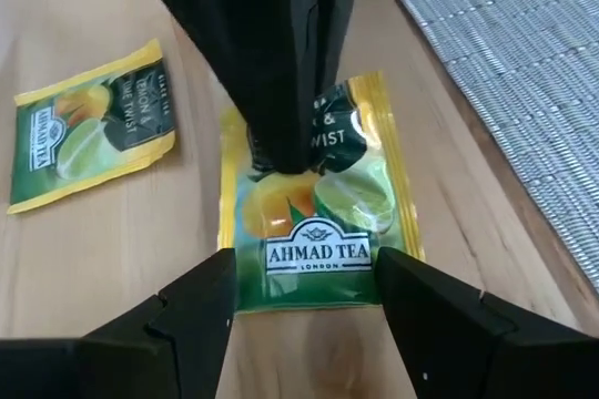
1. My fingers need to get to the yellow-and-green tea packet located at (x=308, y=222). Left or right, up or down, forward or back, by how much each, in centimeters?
0.2 left / 1.1 up / 0.4 forward
